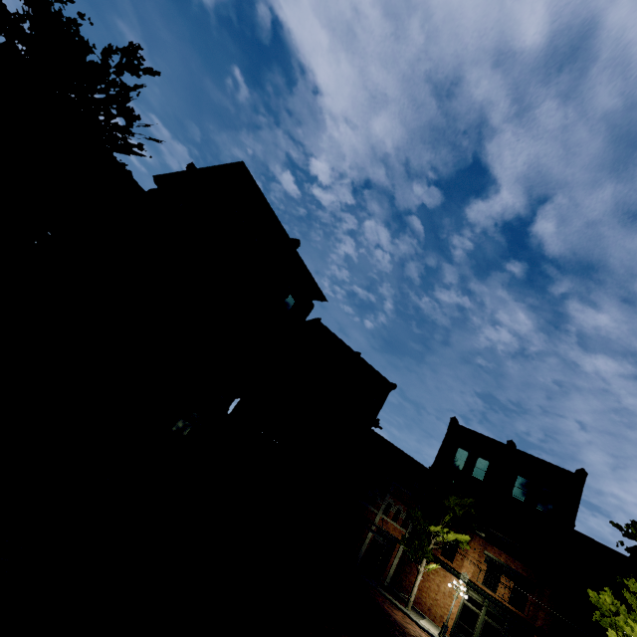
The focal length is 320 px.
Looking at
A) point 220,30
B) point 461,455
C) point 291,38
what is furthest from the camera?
point 291,38

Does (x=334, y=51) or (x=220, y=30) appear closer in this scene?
(x=220, y=30)

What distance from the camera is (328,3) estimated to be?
7394 cm

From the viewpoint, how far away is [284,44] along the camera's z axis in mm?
75500

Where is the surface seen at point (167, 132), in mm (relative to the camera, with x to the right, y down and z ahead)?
(-34857, -42910, 73625)

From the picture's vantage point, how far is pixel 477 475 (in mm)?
28750

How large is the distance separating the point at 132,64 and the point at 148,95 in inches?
3260

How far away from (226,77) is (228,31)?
836 centimetres

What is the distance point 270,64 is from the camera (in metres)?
76.6

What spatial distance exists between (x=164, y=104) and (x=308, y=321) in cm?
7251

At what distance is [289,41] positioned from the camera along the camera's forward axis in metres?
75.5

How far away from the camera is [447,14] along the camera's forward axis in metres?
79.1

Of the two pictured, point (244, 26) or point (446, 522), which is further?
point (244, 26)

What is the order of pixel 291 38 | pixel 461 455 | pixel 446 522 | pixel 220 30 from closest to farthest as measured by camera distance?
pixel 446 522, pixel 461 455, pixel 220 30, pixel 291 38

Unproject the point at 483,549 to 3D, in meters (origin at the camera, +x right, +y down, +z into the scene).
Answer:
(13.17, 18.50, 25.47)

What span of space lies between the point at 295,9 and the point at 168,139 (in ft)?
136

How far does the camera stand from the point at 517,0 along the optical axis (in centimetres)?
7819

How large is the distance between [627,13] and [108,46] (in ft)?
416

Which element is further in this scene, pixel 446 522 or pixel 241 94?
pixel 241 94

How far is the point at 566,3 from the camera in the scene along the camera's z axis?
78000 millimetres

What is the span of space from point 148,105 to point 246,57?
2510cm

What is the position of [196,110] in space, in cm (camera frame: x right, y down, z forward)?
(-2859, -4866, 7469)

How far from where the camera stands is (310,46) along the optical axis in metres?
77.4
